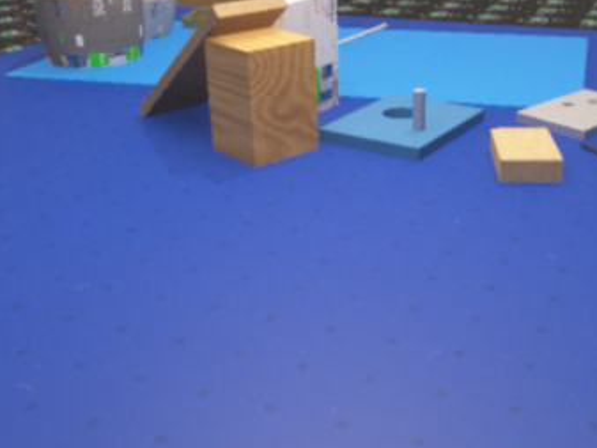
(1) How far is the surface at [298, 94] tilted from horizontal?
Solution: 90°
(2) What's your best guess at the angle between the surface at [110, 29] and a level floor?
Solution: 86°
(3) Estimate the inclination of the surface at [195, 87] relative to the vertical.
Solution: 52°
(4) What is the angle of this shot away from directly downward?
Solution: 65°
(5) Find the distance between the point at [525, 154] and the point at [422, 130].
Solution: 108 mm
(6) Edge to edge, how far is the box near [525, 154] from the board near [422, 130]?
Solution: 38 mm
